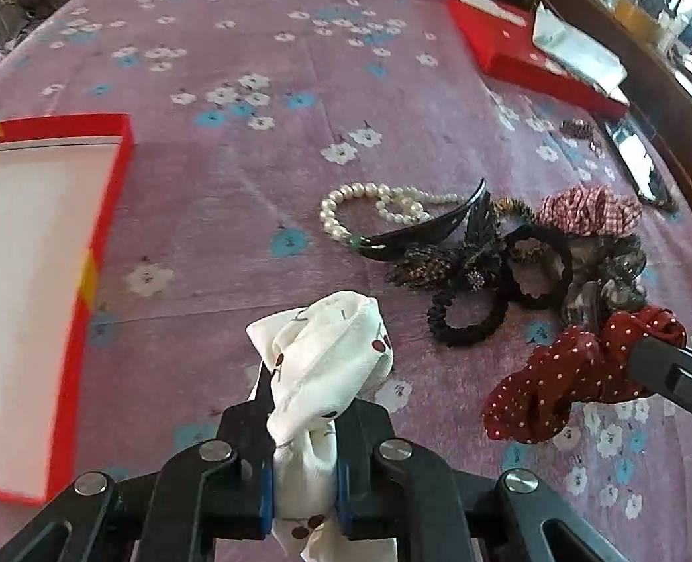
If I'm looking through this camera, how far away is the spot at (31, 204)?
A. 12 cm B. 22 cm
=> B.
How far would I have to move to get from the spot at (606, 166) to the spot at (102, 460) in a straight line?
A. 52 cm B. 210 cm C. 105 cm D. 26 cm
=> A.
Tell me how far into the scene the spot at (606, 166) sits, measured from the camera.
A. 38 cm B. 27 cm C. 54 cm
=> A.
The spot at (595, 361) is how far from the spot at (400, 236)?
A. 13 cm B. 8 cm
=> A.
Depth estimate for the spot at (400, 236), please.
A. 23 cm B. 49 cm
=> A.
Tell me how far into the scene the spot at (272, 215) sits, measured from the camera.
A. 26 cm B. 14 cm C. 50 cm
=> A.
